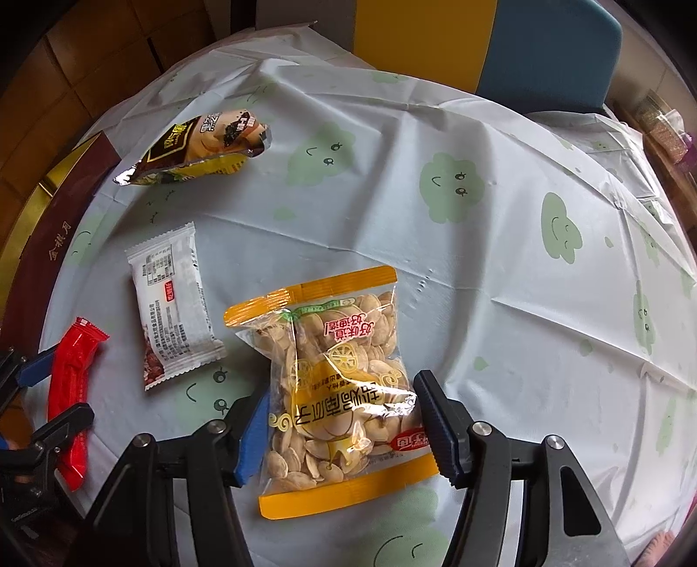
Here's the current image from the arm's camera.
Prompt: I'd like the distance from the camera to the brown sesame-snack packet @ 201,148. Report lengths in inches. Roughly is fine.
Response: 5 inches

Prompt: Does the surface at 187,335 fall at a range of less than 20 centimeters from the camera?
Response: yes

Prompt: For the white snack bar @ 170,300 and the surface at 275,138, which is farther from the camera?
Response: the surface at 275,138

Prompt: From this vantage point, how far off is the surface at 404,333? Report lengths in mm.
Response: 126 millimeters

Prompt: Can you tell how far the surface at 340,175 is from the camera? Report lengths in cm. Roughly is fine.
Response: 16 centimeters

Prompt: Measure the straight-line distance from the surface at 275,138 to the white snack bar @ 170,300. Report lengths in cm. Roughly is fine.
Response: 15 centimeters

